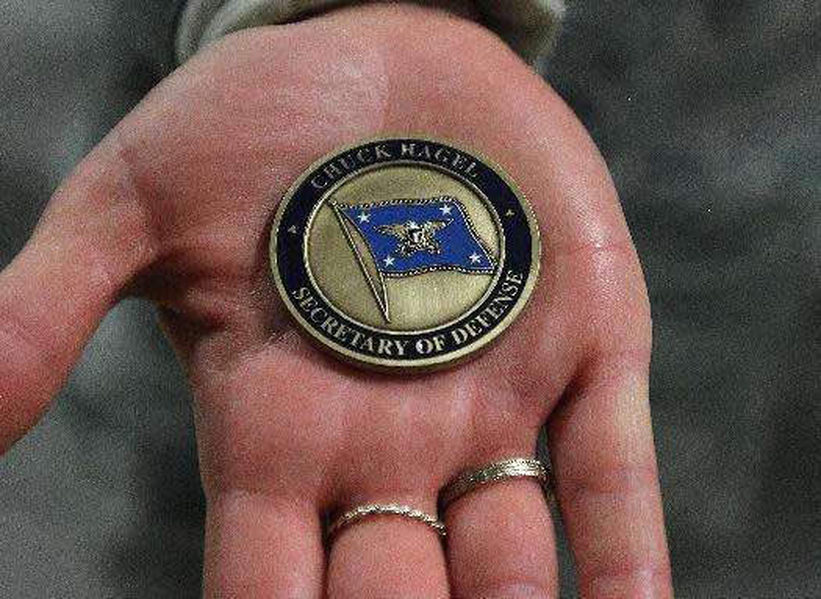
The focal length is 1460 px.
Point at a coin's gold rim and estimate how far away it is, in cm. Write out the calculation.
Location: (438, 358)
Opposite edges: (269, 255), (538, 268)
Apparent size = √((538 − 269)² + (268 − 255)²) = 269 px
Real size ≈ 4.7 cm
Distance from the camera = focal length × real size ÷ apparent size = 1460 × 4.7 ÷ 269 = 25.5 cm
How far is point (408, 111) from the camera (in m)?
0.288
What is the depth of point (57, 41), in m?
0.339
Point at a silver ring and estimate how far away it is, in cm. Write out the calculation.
Location: (383, 512)
Opposite edges: (329, 524), (441, 521)
Apparent size = √((441 − 329)² + (524 − 521)²) = 112 px
Real size ≈ 1.9 cm
Distance from the camera = focal length × real size ÷ apparent size = 1460 × 1.9 ÷ 112 = 24.8 cm
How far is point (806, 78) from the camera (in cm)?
35.2
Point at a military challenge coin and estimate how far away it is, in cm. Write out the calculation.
Location: (405, 251)
Opposite edges: (271, 251), (537, 254)
Apparent size = √((537 − 271)² + (254 − 251)²) = 266 px
Real size ≈ 4.9 cm
Distance from the camera = focal length × real size ÷ apparent size = 1460 × 4.9 ÷ 266 = 26.9 cm
